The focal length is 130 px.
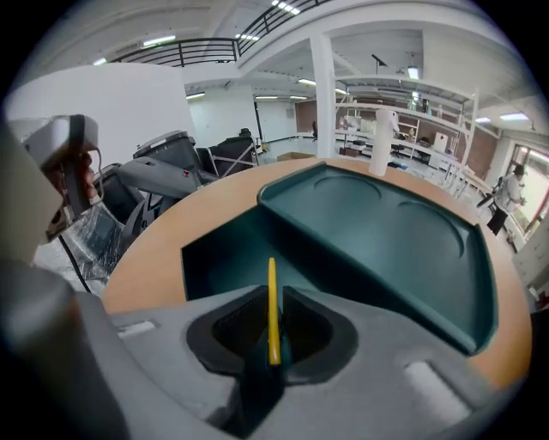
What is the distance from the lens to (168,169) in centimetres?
52.1

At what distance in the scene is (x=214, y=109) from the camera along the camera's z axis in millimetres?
3076

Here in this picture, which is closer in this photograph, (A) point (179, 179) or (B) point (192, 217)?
(B) point (192, 217)

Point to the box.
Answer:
(226,257)

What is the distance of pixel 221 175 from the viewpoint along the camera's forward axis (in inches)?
46.25

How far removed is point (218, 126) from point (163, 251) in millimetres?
4720

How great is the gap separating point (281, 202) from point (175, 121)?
198.6 cm

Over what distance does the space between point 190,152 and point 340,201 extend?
1.268 meters

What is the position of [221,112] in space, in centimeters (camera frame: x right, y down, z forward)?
(-170.8, -341.9, 324.6)

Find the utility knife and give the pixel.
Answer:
(270,274)

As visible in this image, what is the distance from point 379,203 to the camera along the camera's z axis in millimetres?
121

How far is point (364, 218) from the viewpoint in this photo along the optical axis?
10.9 cm

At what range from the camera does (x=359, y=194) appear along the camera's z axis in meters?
0.137

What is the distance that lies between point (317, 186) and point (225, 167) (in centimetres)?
122.6

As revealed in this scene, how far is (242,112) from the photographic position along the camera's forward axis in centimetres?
357.2

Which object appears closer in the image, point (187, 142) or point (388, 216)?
point (388, 216)

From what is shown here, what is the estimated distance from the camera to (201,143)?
131.62 inches

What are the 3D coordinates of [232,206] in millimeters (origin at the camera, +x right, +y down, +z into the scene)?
(-102, -31, 294)

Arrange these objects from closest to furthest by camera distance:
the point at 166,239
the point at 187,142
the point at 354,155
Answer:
the point at 166,239 < the point at 187,142 < the point at 354,155
